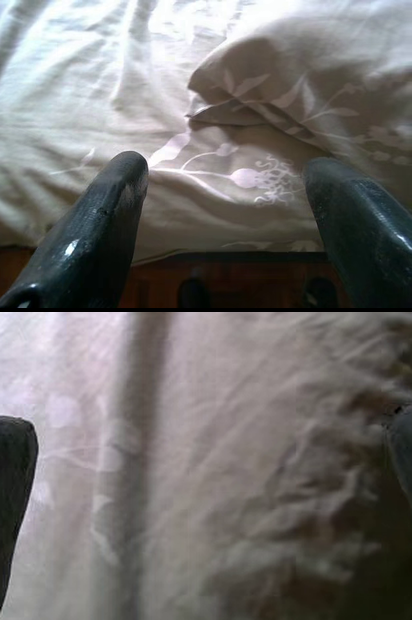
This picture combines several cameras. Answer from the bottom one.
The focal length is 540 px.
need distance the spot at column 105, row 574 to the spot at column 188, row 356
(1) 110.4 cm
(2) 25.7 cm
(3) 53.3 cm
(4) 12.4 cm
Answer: (4) 12.4 cm
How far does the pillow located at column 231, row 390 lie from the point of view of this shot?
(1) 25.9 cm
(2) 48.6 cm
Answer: (1) 25.9 cm
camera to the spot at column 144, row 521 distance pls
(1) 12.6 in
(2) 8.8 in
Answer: (2) 8.8 in
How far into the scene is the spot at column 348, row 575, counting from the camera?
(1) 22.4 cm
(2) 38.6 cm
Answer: (1) 22.4 cm
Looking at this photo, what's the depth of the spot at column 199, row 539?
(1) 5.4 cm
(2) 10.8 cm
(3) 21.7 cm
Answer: (3) 21.7 cm
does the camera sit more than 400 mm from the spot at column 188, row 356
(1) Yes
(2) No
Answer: (2) No
